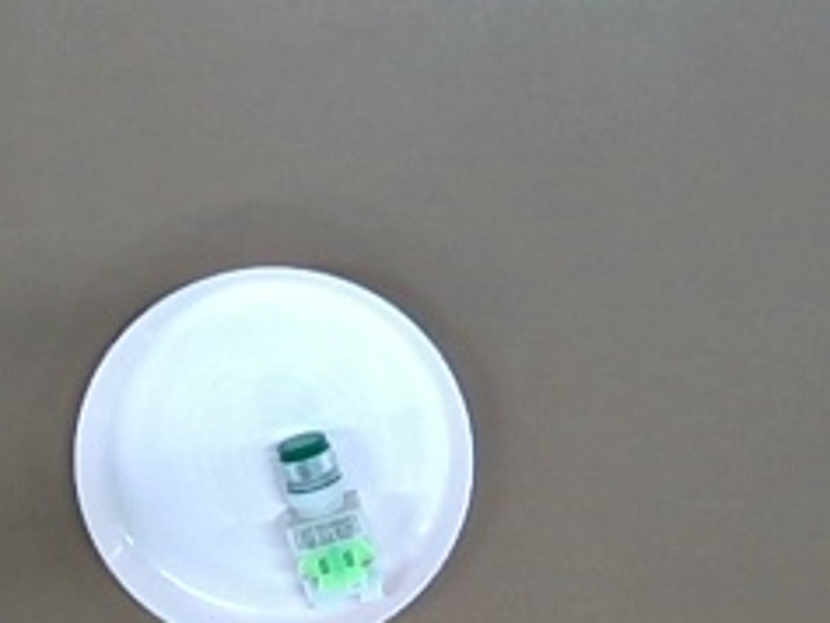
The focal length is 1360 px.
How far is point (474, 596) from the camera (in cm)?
65.4
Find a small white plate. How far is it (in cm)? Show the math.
Location: (253, 358)
Edge pixels: (135, 322), (413, 600)
Size in pixels = sqrt((413 - 135)^2 + (600 - 322)^2) = 393 px
True size ≈ 18.4 cm
Depth = focal length * true size / size in pixels = 1360 * 18.4 / 393 = 63.7 cm
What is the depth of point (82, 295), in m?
0.633
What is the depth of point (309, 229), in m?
0.626
